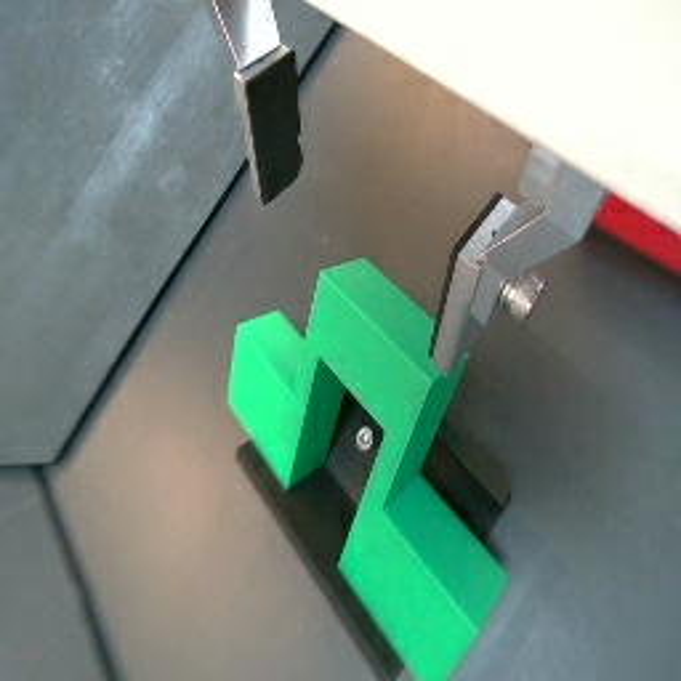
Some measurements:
Of the surface at (317, 642) and the surface at (46, 238), the camera is farther from the surface at (46, 238).
The surface at (65, 461) lies at roughly 34 cm from the camera.
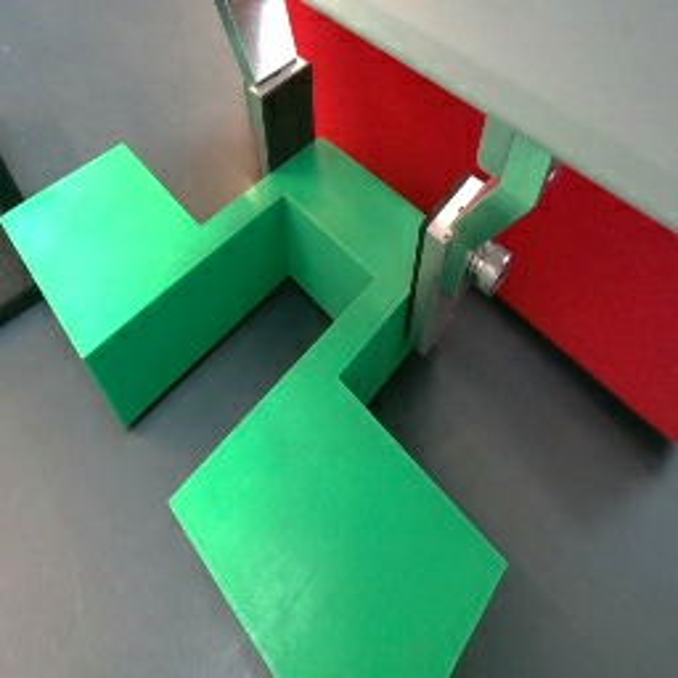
Of the surface at (154, 242) and the surface at (589, 647), the camera is farther from the surface at (154, 242).
The surface at (554, 652) lies at roughly 11 cm from the camera.
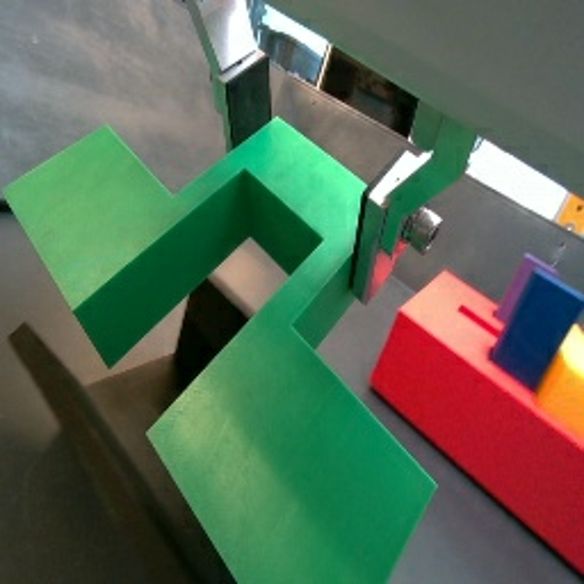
Of the surface at (167, 55) and the surface at (151, 509), the camera is farther from the surface at (167, 55).
The surface at (158, 382) lies at roughly 17 cm from the camera.
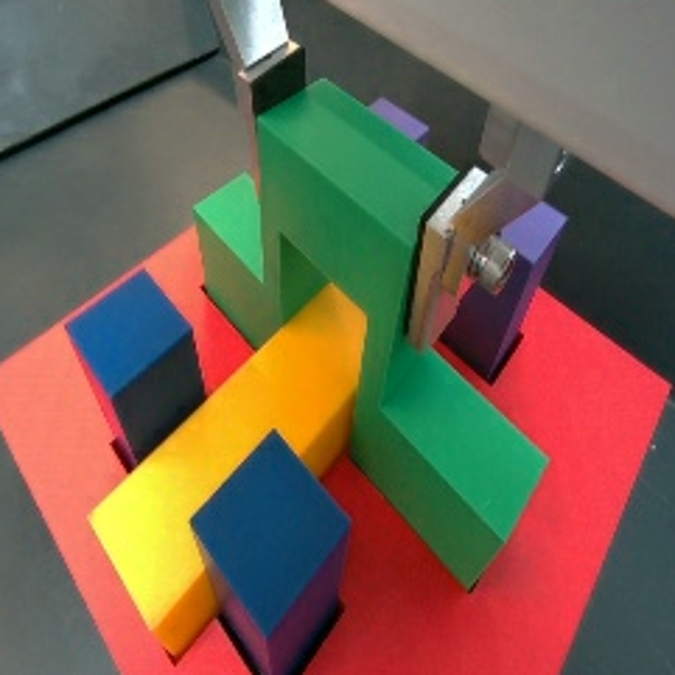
Of the surface at (329, 569) and the surface at (511, 623), the camera is farther from the surface at (511, 623).
The surface at (306, 163) lies at roughly 12 cm from the camera.
